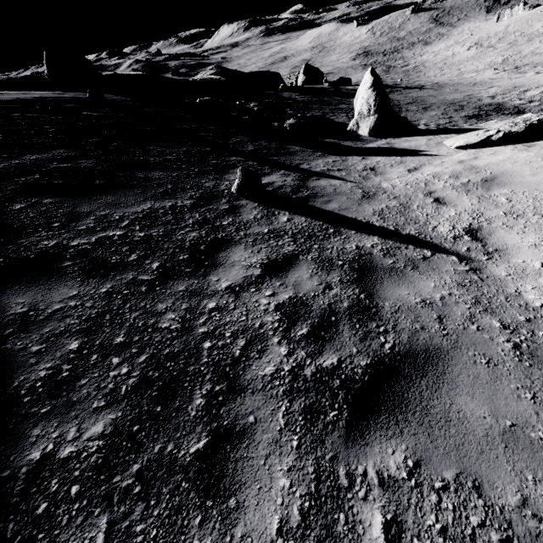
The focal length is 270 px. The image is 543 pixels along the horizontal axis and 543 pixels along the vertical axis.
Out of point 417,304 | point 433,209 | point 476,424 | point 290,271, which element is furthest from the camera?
point 433,209

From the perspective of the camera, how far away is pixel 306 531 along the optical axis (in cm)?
155

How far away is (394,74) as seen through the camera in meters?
56.3

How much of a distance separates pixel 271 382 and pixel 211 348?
65 centimetres

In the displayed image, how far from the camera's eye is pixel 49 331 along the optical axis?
252 centimetres

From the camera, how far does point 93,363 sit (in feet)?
7.59

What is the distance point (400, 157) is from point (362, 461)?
29.6 ft

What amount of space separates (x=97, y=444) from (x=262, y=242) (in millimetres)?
3044

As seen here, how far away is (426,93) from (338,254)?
33.9 m

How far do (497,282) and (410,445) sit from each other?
9.02ft

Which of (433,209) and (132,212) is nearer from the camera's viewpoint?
(132,212)

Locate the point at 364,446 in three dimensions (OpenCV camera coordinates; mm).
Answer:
(656, 1236, 1916)

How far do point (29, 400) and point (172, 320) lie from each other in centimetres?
120

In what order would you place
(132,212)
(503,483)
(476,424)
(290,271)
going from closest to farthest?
(503,483) < (476,424) < (290,271) < (132,212)

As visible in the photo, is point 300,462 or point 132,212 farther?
point 132,212

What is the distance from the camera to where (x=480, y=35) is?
208 feet

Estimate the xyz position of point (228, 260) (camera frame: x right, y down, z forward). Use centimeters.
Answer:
(-59, -16, 376)

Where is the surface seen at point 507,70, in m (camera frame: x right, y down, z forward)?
(32.64, -27.71, 37.50)

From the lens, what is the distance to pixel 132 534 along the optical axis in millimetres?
1517

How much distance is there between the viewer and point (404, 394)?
2.24 metres

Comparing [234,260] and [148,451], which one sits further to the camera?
[234,260]

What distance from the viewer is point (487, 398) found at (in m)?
2.23

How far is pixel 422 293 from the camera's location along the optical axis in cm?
330
